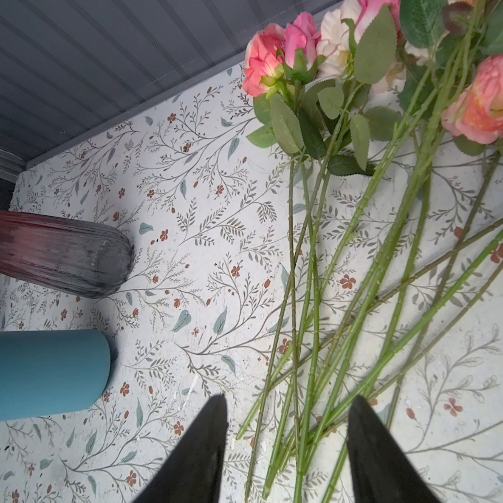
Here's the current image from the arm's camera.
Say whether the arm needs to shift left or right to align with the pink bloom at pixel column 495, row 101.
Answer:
right
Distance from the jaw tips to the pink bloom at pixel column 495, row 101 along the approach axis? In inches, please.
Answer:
around 7.3in
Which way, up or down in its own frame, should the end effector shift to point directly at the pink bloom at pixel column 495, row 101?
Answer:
up
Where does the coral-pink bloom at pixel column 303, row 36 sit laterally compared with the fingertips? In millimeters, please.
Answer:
right 13mm
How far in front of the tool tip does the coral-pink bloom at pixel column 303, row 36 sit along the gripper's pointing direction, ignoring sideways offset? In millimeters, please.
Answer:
around 330mm
